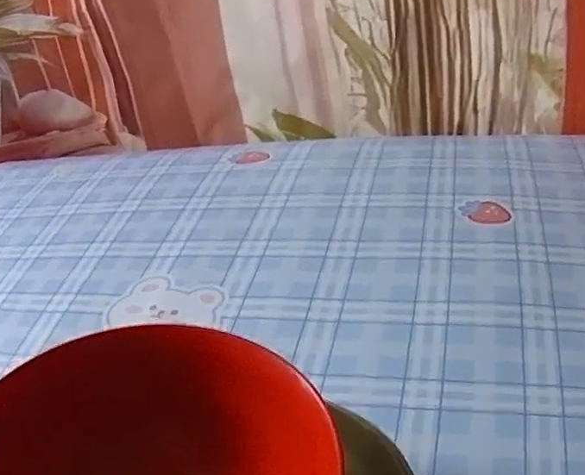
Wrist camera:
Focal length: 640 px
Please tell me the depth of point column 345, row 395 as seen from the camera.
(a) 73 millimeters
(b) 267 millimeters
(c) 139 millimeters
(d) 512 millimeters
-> b
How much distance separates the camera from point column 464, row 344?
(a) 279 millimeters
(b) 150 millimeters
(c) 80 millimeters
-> a
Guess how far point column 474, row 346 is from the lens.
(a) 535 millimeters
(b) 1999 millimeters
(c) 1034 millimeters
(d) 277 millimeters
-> d
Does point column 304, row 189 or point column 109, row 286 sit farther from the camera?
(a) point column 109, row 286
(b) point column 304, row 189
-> b
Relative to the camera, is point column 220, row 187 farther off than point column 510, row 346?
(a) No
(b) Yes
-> b
